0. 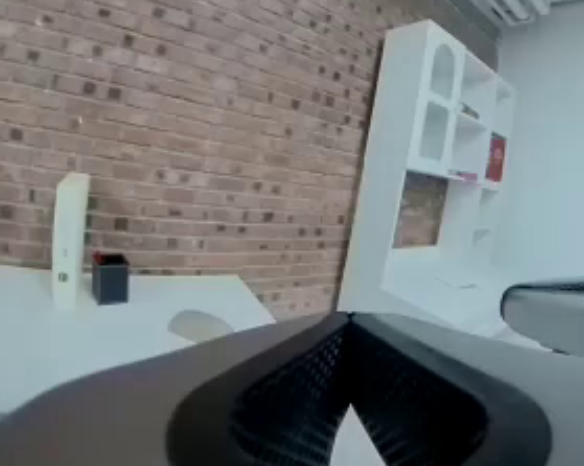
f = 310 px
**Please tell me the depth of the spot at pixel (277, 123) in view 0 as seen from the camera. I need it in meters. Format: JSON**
{"estimate_m": 1.208}

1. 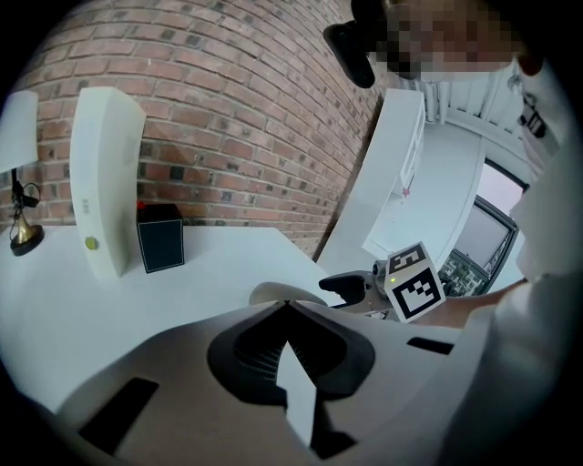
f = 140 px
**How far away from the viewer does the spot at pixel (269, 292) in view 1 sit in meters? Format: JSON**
{"estimate_m": 0.244}

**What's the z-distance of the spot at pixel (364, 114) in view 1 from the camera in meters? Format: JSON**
{"estimate_m": 0.670}

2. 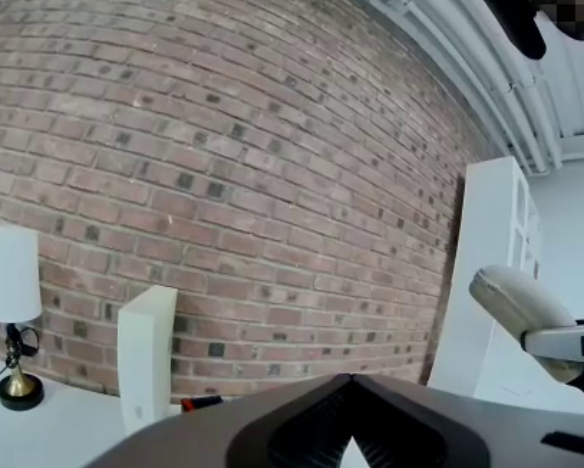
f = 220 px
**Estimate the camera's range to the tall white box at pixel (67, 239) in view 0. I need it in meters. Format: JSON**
{"estimate_m": 0.765}

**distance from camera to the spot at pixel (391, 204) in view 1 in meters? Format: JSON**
{"estimate_m": 1.247}

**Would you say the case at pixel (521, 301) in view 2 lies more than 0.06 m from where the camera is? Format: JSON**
{"estimate": true}

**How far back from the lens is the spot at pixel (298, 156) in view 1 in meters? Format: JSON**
{"estimate_m": 0.571}

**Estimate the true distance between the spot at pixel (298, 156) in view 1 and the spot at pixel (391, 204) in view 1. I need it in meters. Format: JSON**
{"estimate_m": 1.236}

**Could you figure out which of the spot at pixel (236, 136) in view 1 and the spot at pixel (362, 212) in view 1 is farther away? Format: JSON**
{"estimate": "spot at pixel (362, 212) in view 1"}

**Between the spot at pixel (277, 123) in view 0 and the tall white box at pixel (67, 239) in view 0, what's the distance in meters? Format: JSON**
{"estimate_m": 0.816}

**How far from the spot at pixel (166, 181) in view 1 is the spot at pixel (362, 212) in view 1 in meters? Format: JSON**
{"estimate_m": 0.992}

